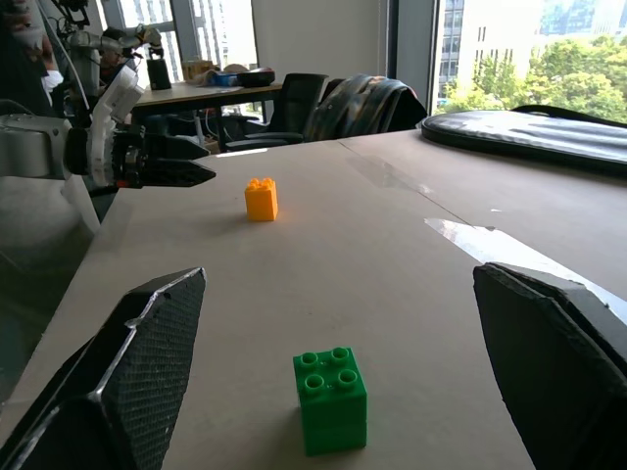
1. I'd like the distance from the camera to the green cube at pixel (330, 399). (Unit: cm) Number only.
17.6
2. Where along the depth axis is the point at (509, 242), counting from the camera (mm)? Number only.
352
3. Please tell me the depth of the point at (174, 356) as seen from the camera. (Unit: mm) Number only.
81
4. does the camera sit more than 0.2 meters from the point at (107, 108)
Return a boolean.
True
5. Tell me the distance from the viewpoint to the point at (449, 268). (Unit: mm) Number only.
323
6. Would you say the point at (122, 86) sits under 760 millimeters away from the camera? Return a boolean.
True
